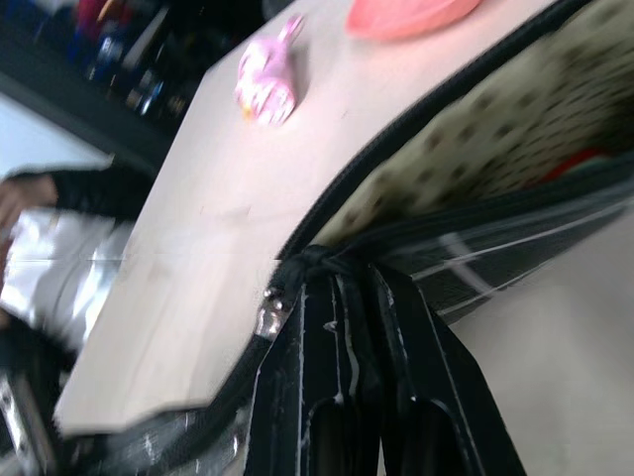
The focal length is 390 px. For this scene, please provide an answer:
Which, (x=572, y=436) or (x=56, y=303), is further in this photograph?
(x=56, y=303)

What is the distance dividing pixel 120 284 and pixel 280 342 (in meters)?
0.565

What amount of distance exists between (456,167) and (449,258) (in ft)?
0.070

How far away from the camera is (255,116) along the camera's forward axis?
40.2cm

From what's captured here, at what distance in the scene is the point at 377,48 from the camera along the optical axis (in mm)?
352

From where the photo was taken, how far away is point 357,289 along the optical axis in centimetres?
7.6

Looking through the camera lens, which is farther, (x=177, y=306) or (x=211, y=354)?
(x=177, y=306)

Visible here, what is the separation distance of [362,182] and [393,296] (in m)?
0.023

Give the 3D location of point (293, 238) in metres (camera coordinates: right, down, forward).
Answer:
(-0.004, 0.000, 0.087)

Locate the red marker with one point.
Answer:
[575,164]

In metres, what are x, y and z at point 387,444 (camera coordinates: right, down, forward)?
(0.012, 0.032, 0.060)

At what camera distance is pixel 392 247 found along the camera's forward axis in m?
0.085

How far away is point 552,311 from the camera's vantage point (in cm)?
15.1

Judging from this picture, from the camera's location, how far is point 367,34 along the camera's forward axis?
326 mm

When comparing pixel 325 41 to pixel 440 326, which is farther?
pixel 325 41

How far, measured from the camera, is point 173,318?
38.4 centimetres

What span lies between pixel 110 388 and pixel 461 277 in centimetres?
43.1

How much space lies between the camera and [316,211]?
83mm
